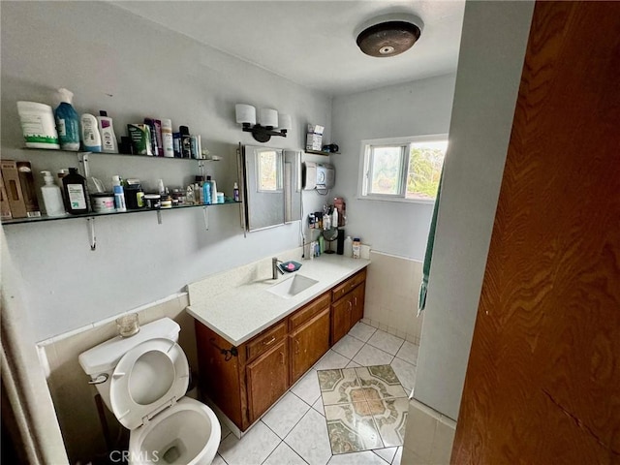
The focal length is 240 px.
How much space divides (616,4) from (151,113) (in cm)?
170

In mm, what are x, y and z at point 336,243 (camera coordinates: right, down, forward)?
(312, 130, 2777)

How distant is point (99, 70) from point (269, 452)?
231 cm

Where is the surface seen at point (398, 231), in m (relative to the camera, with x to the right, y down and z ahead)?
(0.88, -0.01, 2.37)

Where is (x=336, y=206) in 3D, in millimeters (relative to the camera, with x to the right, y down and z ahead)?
(301, -290, 2682)

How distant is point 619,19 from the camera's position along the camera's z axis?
0.31 metres

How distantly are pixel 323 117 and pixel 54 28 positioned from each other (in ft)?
6.34

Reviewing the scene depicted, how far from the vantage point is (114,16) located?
1.17 metres

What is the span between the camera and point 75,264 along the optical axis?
116 cm

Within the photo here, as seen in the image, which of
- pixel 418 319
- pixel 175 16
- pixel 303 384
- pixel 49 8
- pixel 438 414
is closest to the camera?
pixel 438 414

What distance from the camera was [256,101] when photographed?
1.84m

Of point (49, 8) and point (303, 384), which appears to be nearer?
point (49, 8)

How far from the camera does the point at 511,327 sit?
0.48m

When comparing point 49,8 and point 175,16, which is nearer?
point 49,8

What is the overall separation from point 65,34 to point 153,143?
1.69 ft

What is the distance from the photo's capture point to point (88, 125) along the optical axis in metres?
1.07

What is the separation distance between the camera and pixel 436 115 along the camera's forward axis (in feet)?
6.64

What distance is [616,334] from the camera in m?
0.34

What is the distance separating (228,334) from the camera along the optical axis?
4.44ft

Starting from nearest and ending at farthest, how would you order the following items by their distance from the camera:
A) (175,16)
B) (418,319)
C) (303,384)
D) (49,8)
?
(49,8)
(175,16)
(303,384)
(418,319)

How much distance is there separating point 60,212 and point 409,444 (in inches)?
65.8

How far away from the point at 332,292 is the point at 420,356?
4.36 feet

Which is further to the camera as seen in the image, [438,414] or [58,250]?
[58,250]
